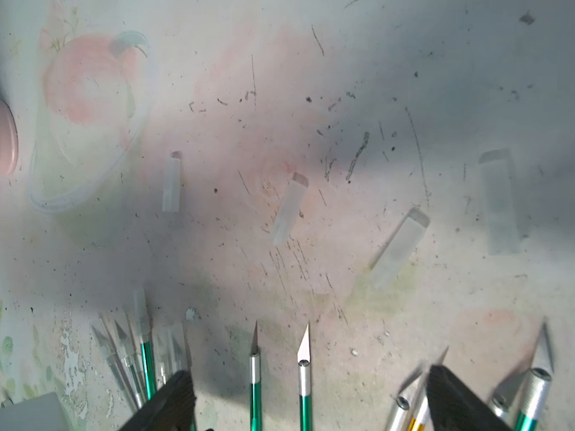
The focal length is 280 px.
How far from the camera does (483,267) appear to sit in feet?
0.453

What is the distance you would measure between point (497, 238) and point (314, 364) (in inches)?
5.29

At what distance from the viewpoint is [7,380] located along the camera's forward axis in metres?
0.499

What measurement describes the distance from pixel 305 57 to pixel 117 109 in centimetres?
19.2

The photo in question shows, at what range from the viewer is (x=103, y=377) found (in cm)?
34.0

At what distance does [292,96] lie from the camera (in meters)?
0.181

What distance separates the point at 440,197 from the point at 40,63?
0.421 meters

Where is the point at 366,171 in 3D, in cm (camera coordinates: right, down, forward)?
(4.6, -2.4, 16.3)

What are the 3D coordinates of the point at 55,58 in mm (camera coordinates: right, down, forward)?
(-242, -153, 314)

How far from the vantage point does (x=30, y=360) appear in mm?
443

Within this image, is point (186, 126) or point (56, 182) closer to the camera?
point (186, 126)

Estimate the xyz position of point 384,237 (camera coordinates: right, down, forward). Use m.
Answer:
(0.056, 0.012, 0.162)

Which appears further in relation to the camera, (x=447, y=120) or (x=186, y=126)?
(x=186, y=126)

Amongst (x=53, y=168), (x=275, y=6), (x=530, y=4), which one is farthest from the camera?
(x=53, y=168)

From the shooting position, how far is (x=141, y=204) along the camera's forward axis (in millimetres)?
269

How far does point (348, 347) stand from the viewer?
0.592 ft

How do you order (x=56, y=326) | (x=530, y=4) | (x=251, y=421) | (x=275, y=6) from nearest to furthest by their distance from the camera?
(x=530, y=4) < (x=275, y=6) < (x=251, y=421) < (x=56, y=326)

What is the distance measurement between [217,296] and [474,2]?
0.235m

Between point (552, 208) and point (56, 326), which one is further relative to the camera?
point (56, 326)

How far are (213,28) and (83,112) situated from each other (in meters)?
0.179

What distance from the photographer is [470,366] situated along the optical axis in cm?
14.6

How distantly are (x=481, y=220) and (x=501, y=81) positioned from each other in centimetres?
6.1

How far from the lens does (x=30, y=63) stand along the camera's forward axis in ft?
1.115
